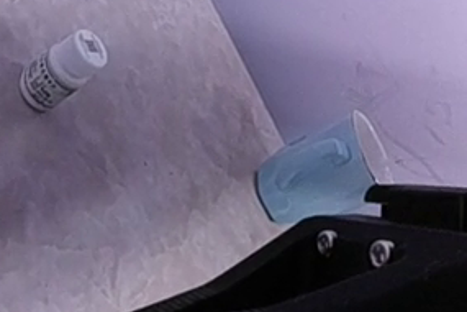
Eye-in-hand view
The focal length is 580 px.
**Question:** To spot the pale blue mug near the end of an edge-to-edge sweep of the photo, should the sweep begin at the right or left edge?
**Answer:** left

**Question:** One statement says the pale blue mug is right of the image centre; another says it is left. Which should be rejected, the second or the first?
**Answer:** the second

